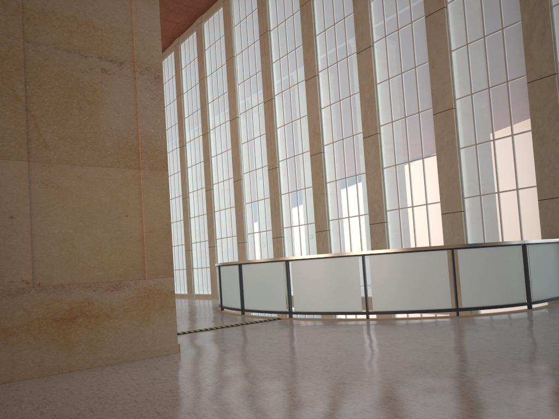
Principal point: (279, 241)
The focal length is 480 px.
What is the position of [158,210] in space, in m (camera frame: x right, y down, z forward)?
(-2.32, -0.58, 9.25)

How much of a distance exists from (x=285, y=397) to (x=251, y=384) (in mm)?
839

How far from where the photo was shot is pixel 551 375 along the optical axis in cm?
583

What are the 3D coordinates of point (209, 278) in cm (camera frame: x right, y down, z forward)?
(-434, 233, 3013)

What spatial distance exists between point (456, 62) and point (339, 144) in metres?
5.93

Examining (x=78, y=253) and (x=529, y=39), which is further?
(x=529, y=39)

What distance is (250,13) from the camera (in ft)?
84.9

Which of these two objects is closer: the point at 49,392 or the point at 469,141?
the point at 49,392

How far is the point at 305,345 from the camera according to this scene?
29.9 feet

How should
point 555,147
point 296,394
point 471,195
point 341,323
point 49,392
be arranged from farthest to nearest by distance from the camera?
point 471,195
point 555,147
point 341,323
point 49,392
point 296,394

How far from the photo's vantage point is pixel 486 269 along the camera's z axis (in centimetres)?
1193

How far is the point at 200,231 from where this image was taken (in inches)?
1219

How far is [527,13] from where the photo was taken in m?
14.3

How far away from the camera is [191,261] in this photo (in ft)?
104

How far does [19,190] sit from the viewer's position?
783 cm

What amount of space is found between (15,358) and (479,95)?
1487 cm

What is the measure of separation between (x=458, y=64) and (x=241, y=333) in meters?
11.7

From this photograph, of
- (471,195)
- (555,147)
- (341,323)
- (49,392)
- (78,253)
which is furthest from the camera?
(471,195)

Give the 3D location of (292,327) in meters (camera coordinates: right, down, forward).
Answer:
(0.32, 2.13, 11.96)

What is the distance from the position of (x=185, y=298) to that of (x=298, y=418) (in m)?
23.2

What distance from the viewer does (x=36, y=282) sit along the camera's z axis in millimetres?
7907

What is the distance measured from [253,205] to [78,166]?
17811 mm

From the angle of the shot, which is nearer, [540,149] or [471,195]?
[540,149]
